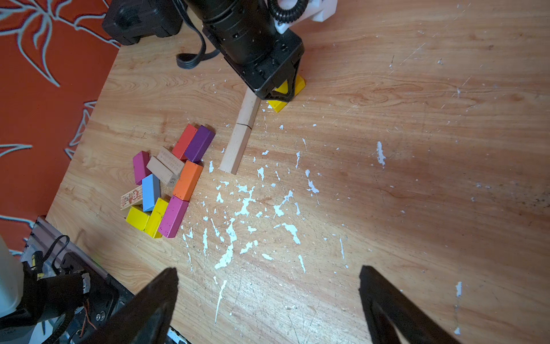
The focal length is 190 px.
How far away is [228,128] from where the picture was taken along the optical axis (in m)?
0.340

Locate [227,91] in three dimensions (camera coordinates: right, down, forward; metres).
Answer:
(-0.079, -0.134, 0.364)

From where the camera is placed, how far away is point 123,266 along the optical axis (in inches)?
13.91

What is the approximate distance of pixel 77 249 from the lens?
1.370 ft

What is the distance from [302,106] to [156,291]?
0.272m

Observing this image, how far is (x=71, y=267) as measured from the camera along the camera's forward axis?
0.394m

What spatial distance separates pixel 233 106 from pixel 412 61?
0.271 m

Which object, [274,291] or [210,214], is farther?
[210,214]

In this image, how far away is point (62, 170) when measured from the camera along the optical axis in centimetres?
53.6

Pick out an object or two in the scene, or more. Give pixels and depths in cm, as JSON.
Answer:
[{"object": "spare blocks", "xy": [166, 181], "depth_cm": 34.6}]

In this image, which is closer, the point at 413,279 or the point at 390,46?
the point at 413,279

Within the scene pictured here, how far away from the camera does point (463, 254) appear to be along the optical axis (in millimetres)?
186

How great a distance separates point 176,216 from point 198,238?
2.02 inches

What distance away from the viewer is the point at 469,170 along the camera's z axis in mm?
200

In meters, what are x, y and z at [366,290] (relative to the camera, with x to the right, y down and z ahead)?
(0.046, 0.054, 0.091)

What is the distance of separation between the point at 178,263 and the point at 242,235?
0.406ft

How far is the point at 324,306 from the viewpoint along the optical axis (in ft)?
0.720

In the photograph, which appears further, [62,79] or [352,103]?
[62,79]
